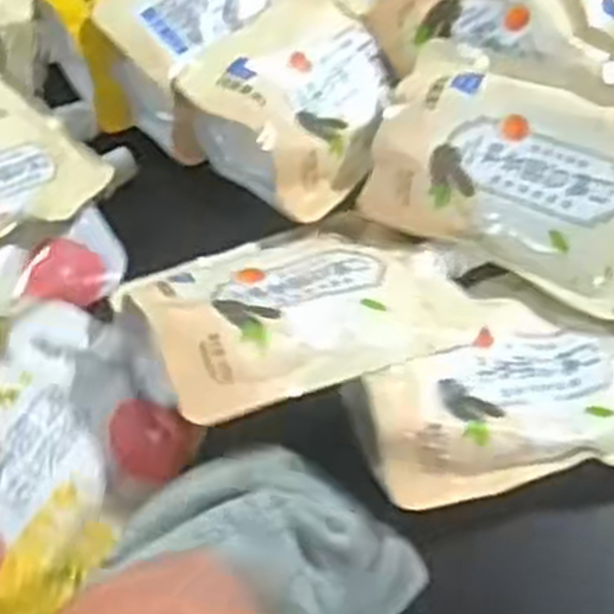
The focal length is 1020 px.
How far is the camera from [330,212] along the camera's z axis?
0.436 m

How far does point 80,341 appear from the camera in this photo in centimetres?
40.0

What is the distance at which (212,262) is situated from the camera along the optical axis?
0.417 m

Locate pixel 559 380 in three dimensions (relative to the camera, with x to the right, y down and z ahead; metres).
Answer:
(0.093, 0.026, 0.393)

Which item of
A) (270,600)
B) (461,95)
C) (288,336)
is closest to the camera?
(270,600)

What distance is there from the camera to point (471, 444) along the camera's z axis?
1.214 feet

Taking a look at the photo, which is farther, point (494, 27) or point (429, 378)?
point (494, 27)

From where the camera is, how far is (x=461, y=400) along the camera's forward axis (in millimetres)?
376

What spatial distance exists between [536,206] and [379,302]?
7.7cm

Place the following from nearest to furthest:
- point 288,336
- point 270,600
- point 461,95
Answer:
point 270,600
point 288,336
point 461,95

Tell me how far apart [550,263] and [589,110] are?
0.063 m

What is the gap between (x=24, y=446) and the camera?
0.370 m

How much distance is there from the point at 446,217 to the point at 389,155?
0.035 m

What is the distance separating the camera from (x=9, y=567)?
1.143ft

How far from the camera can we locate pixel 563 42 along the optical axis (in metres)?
0.436

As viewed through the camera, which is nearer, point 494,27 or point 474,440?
point 474,440

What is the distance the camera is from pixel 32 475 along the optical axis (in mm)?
366

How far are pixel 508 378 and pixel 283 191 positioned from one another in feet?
0.384

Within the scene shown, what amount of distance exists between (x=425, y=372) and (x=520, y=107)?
121 millimetres

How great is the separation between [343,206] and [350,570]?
0.512 ft

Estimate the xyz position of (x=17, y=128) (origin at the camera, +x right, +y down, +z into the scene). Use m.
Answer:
(-0.125, -0.077, 0.427)

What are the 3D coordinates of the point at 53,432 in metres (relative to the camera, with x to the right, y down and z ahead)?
(-0.093, 0.046, 0.375)
